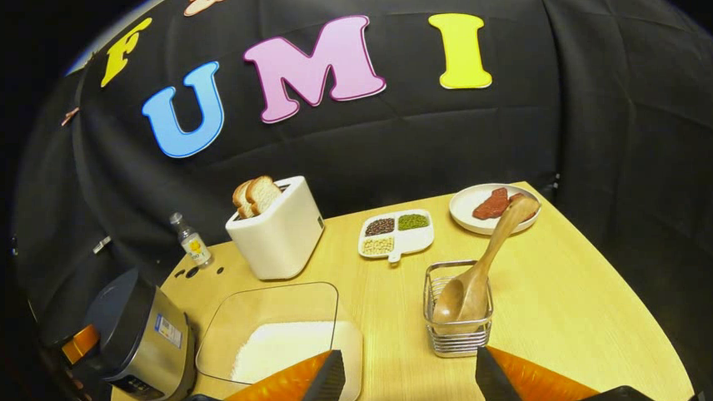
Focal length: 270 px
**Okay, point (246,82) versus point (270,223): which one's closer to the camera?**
Between point (246,82) and point (270,223), the lens is nearest to point (270,223).

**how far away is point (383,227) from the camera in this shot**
From the look of it, point (383,227) is 60.1 centimeters from the camera.

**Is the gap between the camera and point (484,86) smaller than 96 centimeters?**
yes

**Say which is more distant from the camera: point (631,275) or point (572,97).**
In terms of distance to the camera, between point (631,275) and point (572,97) the larger belongs to point (572,97).

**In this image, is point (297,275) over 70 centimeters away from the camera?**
no

